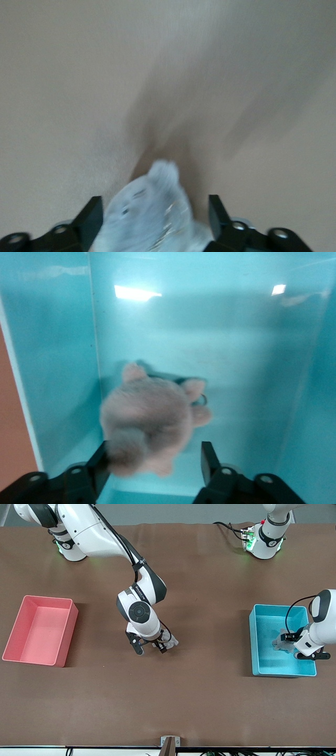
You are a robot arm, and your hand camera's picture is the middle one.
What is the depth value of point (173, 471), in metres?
0.264 m.
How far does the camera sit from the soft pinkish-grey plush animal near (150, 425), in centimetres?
16.5 cm.
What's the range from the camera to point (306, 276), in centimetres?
18.0 cm.
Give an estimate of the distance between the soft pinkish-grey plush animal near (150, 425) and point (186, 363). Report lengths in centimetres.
7.9 cm.
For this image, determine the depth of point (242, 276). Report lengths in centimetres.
18.2 cm.
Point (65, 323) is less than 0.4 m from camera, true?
Yes.
